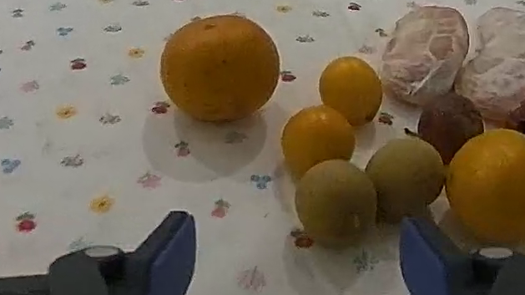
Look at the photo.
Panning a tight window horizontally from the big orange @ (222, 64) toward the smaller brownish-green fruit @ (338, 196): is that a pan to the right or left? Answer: right
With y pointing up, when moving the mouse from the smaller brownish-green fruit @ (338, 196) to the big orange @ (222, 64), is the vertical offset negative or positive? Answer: positive
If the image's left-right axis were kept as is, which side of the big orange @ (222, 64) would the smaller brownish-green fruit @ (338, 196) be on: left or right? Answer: right
